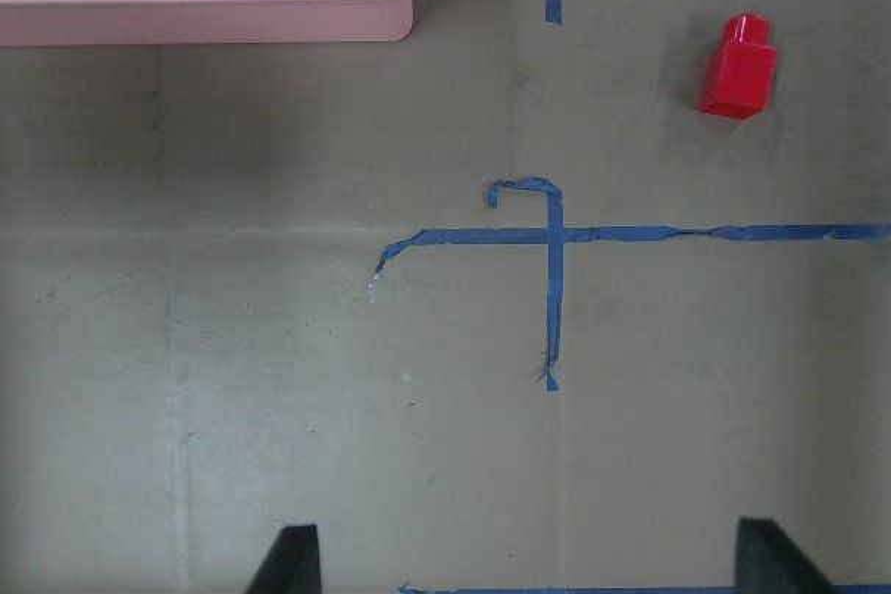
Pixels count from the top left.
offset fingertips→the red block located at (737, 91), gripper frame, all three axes Right 5.7 inches, up 5.8 inches and forward 10.5 inches.
